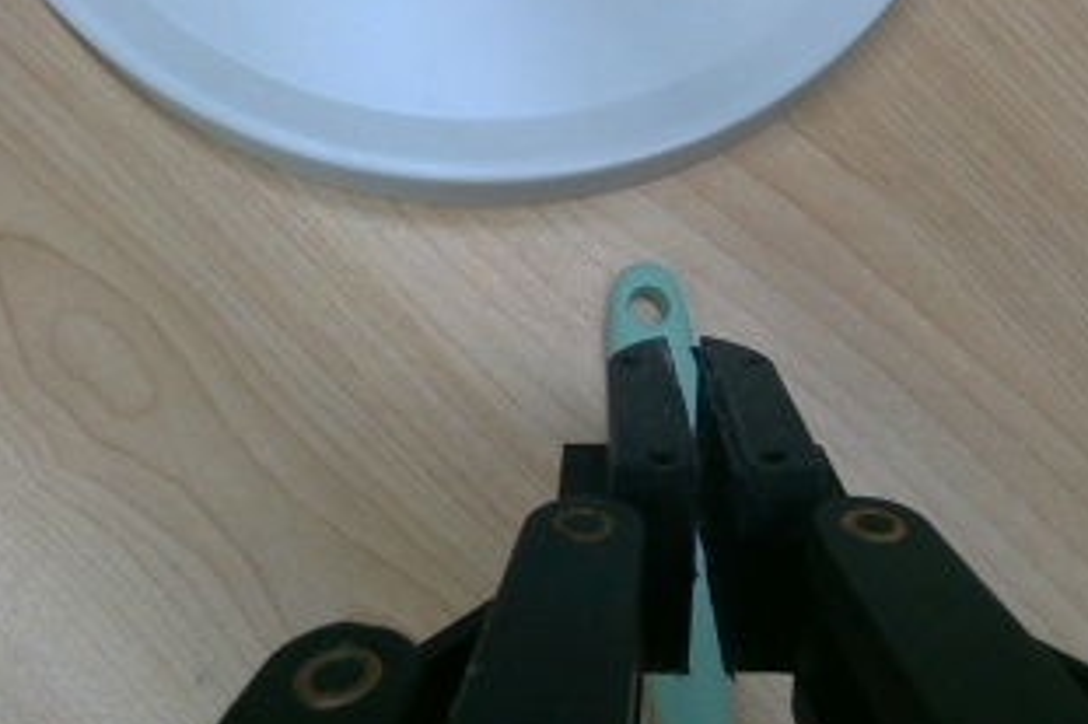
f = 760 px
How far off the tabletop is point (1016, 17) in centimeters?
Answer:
0.0
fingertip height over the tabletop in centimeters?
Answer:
3.3
